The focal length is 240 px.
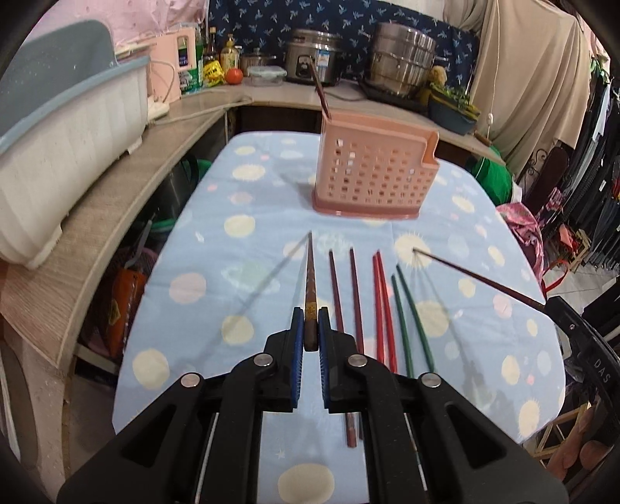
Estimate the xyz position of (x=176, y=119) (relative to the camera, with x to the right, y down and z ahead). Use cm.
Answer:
(-31.0, -30.4, 42.4)

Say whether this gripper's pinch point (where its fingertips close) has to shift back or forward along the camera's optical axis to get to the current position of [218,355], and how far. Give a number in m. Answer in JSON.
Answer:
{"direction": "forward", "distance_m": 0.084}

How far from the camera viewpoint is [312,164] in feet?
1.504

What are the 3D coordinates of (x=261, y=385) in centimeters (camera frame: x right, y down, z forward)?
(-1.6, 4.2, 6.6)

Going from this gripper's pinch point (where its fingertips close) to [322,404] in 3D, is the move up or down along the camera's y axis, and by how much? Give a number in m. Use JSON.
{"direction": "down", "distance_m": 0.114}

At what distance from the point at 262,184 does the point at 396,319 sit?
30.2 centimetres

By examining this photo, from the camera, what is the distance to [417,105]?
2.607 feet

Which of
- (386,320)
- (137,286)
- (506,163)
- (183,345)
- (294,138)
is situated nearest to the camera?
(183,345)

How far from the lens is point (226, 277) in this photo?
27.5cm

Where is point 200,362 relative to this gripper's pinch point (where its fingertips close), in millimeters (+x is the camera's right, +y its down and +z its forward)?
(-113, 79, 76)

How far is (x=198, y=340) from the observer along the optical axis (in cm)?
22.1

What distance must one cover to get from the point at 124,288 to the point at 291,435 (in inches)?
15.36

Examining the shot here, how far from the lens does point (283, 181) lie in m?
0.410

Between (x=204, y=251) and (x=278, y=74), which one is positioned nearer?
(x=204, y=251)

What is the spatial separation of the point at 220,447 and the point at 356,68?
4.733 ft

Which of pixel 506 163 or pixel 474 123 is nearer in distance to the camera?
pixel 474 123

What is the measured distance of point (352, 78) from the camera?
1053 mm

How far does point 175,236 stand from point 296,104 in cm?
57.3

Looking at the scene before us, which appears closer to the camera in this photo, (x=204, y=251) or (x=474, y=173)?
(x=204, y=251)

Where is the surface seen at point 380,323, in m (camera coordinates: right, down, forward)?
(0.080, 0.082, 0.256)

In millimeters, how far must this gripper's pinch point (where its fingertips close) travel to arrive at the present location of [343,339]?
43

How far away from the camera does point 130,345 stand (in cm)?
19.8

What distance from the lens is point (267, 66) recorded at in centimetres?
80.6

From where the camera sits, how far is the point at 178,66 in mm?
480

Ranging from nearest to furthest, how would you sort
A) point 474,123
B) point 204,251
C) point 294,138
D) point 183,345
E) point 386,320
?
point 183,345 < point 386,320 < point 204,251 < point 294,138 < point 474,123

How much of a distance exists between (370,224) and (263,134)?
375mm

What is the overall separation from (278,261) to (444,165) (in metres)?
0.559
